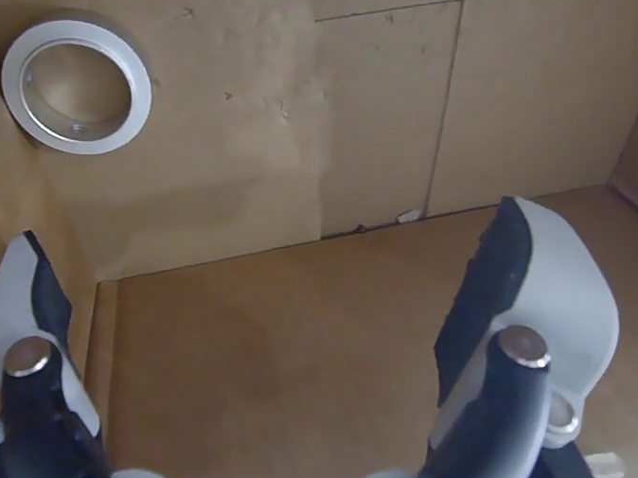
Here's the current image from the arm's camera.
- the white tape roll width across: 0.05 m
